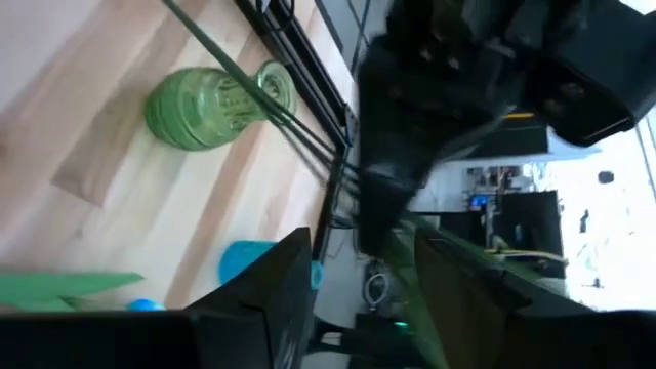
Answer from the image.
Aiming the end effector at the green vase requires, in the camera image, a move up.
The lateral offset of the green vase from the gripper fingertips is 0.117 m left.
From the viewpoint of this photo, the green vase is 0.265 m away.
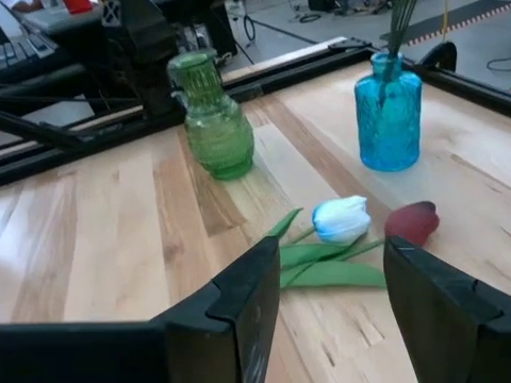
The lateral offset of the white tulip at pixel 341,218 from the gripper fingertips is 0.021 m right.
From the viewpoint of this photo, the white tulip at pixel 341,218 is 0.269 m away.
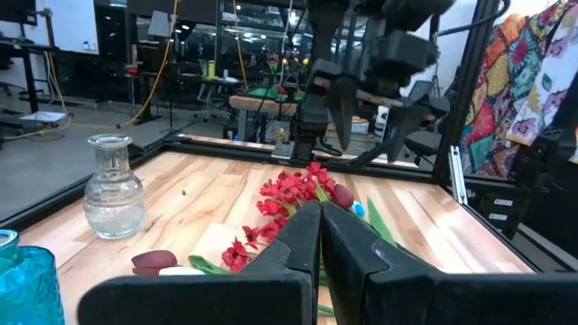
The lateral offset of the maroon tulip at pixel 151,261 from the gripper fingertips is 0.166 m left.
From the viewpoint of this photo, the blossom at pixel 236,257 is 0.347 m away.
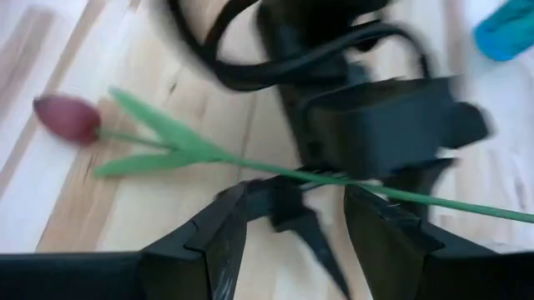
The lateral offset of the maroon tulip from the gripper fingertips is 0.168 m left.
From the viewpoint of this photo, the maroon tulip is 0.208 m away.
